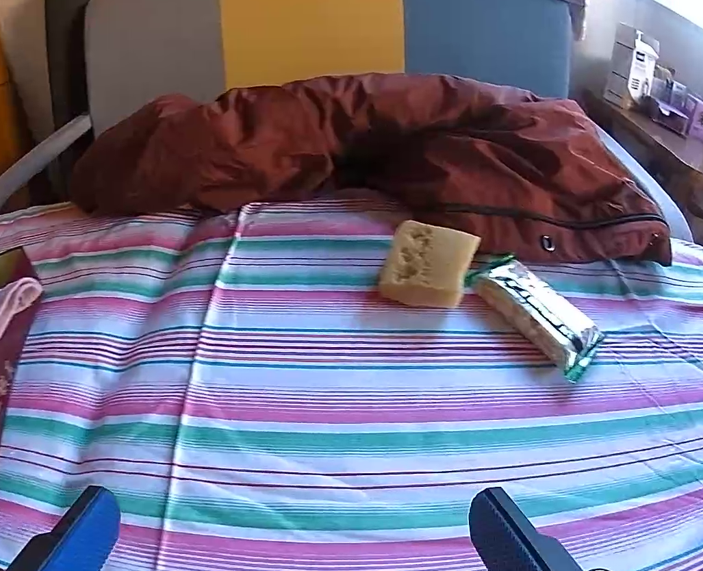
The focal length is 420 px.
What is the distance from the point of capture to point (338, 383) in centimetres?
24.4

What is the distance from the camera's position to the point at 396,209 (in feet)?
1.288

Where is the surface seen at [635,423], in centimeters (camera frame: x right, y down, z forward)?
(19.9, 8.1, 23.0)

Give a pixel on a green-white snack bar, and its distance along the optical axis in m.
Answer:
[539, 314], 0.274 m

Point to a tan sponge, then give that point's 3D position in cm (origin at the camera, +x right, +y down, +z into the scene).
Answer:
(428,263), at (5.3, -1.6, 29.0)

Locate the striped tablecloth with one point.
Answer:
[296, 434]

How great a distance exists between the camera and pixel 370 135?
382mm

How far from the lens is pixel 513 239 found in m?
0.340

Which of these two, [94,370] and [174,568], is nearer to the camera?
[174,568]

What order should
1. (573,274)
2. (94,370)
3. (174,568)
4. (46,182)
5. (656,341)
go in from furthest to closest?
(46,182)
(573,274)
(656,341)
(94,370)
(174,568)

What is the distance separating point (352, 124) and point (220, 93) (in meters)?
0.615

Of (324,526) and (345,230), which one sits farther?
(345,230)

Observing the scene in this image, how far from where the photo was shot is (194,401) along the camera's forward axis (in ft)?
0.736

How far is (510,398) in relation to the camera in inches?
9.56

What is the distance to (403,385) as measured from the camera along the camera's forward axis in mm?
246

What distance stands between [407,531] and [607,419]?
0.158 metres

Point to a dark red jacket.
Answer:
[365, 146]

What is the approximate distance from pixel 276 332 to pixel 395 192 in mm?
196

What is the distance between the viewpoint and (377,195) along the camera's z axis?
41.2 cm

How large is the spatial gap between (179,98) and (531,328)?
0.393 m

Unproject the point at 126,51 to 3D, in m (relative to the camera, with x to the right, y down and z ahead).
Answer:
(-0.490, -0.587, 0.785)
